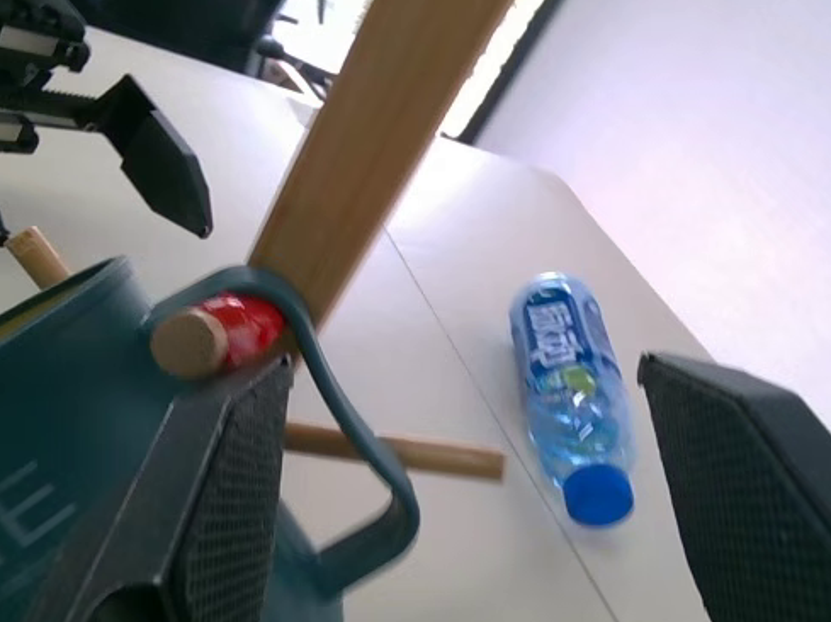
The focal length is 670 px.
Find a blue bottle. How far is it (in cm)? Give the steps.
Position in the image: (573, 390)
Edges: (525, 409), (625, 391)
Span in the image = √((625 − 525)² + (409 − 391)²) = 102 px
Actual span ≈ 6.4 cm
Distance from the camera = focal length × actual span / span in the image = 670 × 6.4 / 102 = 42.0 cm
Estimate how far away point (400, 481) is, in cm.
14.2
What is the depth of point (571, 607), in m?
0.356
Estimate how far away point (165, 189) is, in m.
0.249
